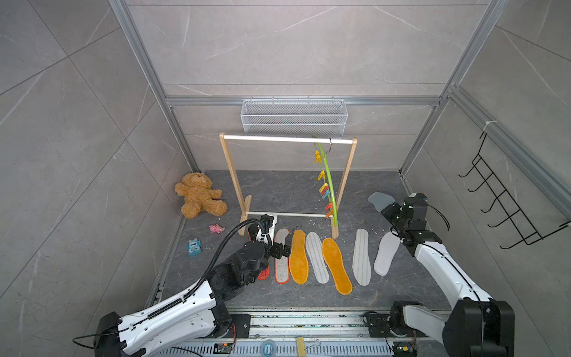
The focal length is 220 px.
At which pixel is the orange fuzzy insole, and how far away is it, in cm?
(332, 255), 91.4 cm
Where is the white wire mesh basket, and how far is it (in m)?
(332, 114), 0.939 m
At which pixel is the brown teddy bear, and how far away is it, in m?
(197, 190), 1.041 m
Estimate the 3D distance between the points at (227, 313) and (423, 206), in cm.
67.8
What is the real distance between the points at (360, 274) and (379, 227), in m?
0.253
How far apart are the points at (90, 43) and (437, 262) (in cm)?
108.8
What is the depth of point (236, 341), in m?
0.726
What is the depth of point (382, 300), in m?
0.813
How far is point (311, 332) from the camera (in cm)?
74.2
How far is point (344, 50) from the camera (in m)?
0.786
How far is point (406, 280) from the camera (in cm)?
85.7
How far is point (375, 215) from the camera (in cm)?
104.9
